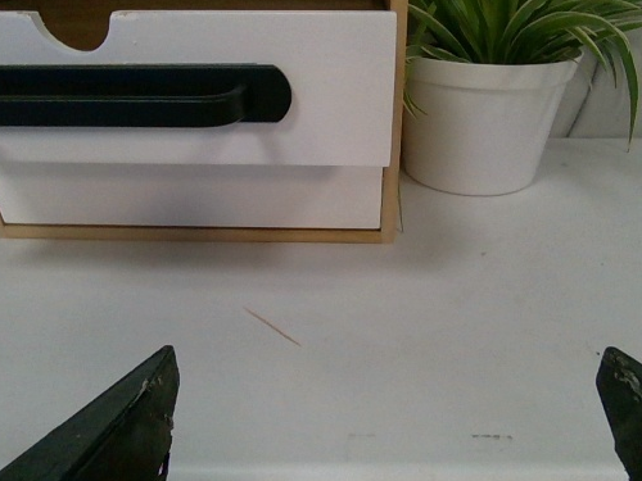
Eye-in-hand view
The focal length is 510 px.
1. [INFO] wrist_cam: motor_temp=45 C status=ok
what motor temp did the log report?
The log reported a motor temp of 45 C.
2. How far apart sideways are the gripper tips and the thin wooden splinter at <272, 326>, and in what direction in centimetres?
Measured sideways from the fingers, the position of the thin wooden splinter at <272, 326> is 5.1 cm to the left.
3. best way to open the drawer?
grip the black handle and pull gently
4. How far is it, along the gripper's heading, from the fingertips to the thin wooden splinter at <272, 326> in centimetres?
The along-axis distance from the fingertips to the thin wooden splinter at <272, 326> works out to 19.6 cm.
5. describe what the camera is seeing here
A white surface with a wood-framed drawer unit, a potted plant behind it, a thin brown sliver in the middle and dark gripper fingers at the lower edges.
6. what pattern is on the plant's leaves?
lengthwise green and pale stripes
